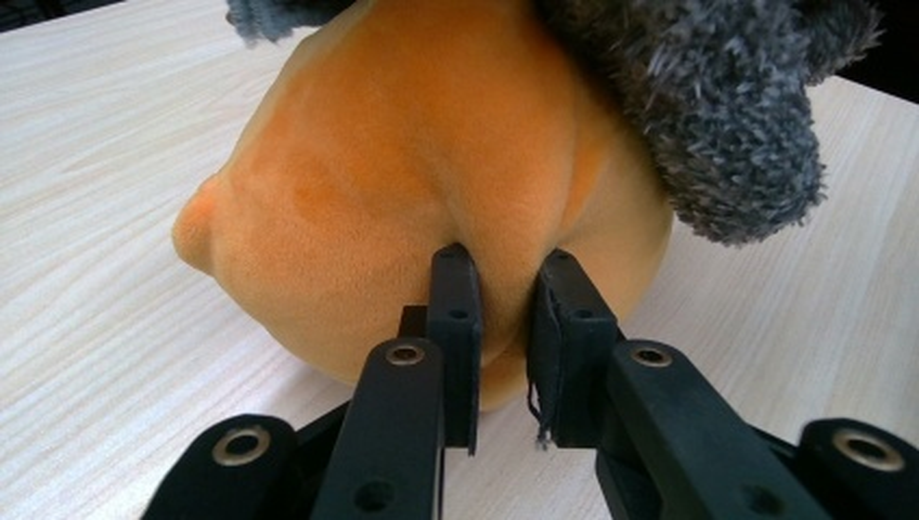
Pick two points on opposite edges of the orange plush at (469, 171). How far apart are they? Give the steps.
True size ≈ 9.5 cm
Endpoints: (306, 360), (569, 57)
Size in the image = √((569 - 306)² + (360 - 57)²) = 401 px
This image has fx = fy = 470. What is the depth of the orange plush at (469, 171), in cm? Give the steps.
Depth = focal length · true size / size in the image = 470 · 9.5 / 401 = 11.1 cm
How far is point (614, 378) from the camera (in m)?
0.071
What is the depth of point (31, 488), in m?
0.141
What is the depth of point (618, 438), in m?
0.072
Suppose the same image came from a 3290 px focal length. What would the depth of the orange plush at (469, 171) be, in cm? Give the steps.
Depth = focal length · true size / size in the image = 3290 · 9.5 / 401 = 77.9 cm
